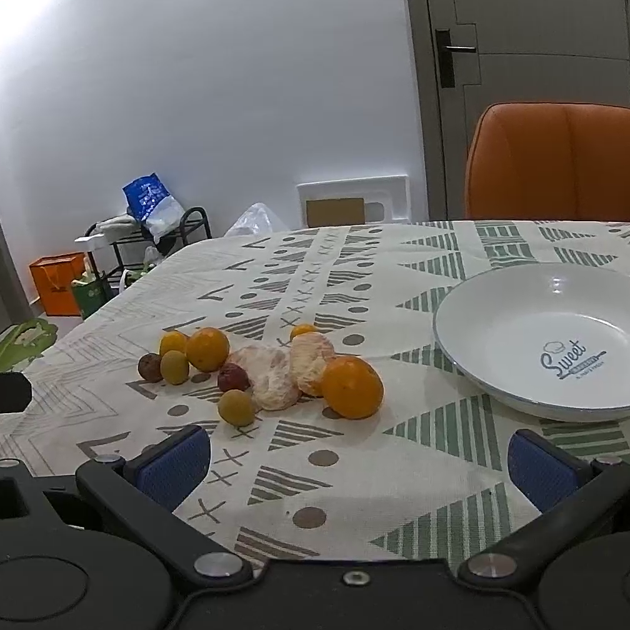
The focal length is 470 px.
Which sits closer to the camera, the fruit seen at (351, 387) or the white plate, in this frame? the fruit
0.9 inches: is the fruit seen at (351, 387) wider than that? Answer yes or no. yes
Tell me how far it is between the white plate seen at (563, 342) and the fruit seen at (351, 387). 7.0 inches
